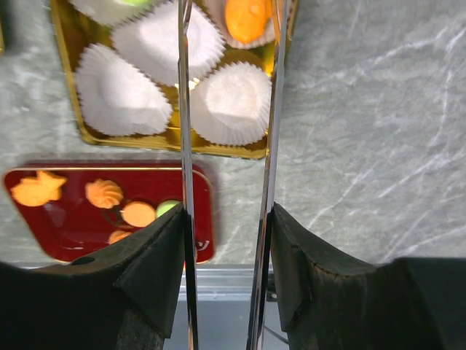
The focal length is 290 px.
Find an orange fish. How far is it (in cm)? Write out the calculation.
Position in the image: (33, 191)
Edge pixels: (35, 177), (44, 203)
Size in the image = sqrt((44 - 35)**2 + (203 - 177)**2) = 28 px
Physical size ~ 3.3 cm
Depth = focal length * physical size / size in the image = 290 * 3.3 / 28 = 34.2 cm
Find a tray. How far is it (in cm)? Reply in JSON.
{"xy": [67, 237], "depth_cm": 40.1}
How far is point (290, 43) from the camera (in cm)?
25.2
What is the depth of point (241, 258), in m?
0.435
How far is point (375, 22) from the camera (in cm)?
24.4
